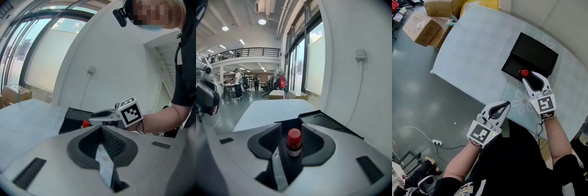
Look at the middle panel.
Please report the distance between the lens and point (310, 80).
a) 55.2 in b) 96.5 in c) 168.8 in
a)
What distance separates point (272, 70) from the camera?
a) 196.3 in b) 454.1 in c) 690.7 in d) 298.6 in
a)
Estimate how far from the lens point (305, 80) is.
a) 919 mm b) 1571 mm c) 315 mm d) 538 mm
b)
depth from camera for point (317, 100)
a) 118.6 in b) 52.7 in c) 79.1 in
b)
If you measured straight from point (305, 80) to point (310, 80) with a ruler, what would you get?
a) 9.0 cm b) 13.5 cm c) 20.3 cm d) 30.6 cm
c)
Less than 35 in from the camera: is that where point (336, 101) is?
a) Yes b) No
a)
